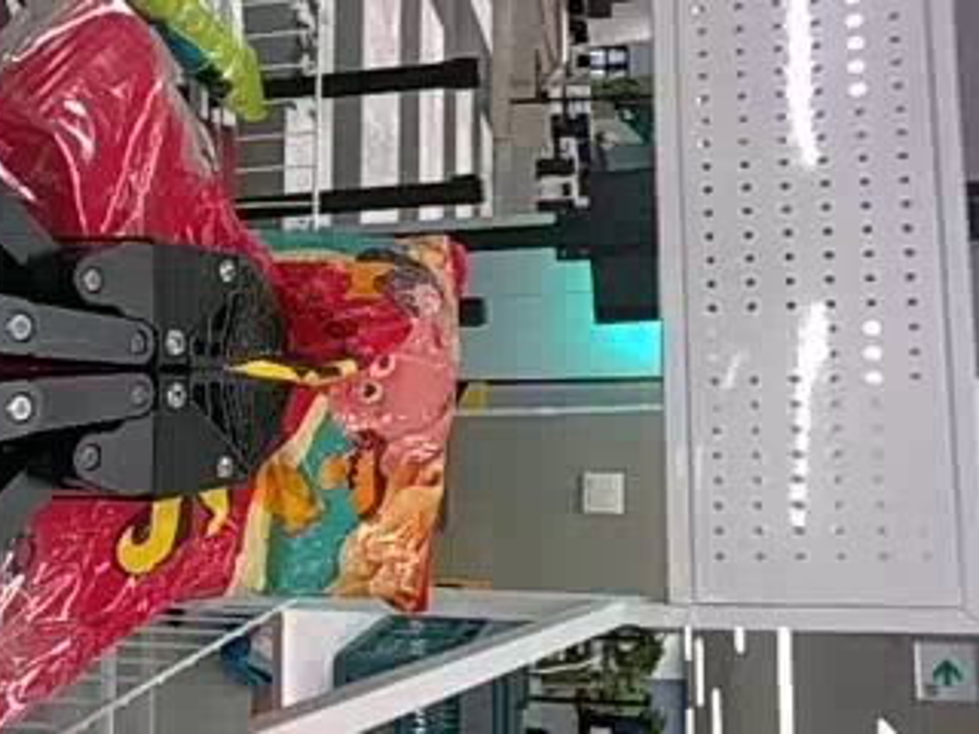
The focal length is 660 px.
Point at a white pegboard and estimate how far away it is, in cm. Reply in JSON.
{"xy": [836, 460], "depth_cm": 42.1}
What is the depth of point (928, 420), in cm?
41.5
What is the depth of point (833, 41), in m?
0.448
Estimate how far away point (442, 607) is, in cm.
44.4
